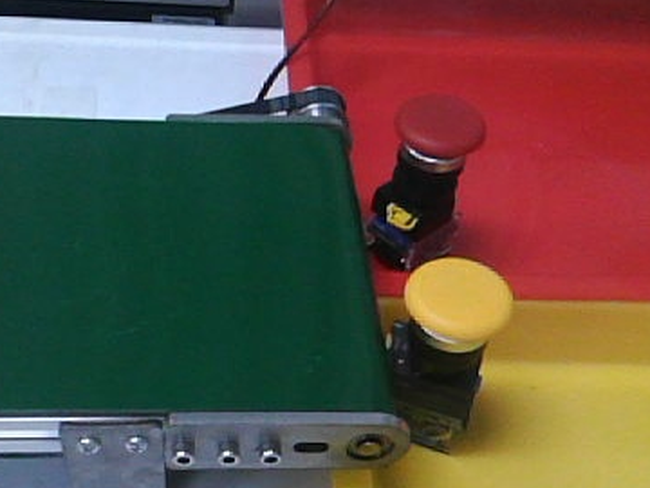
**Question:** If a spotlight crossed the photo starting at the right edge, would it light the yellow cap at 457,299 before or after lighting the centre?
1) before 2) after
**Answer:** 1

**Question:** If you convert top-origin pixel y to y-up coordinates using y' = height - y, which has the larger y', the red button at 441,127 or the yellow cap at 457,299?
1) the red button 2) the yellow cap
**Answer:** 1

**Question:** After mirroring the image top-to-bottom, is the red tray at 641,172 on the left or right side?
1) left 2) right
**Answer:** 2

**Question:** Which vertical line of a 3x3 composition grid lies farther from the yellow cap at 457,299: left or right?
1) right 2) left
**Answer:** 2

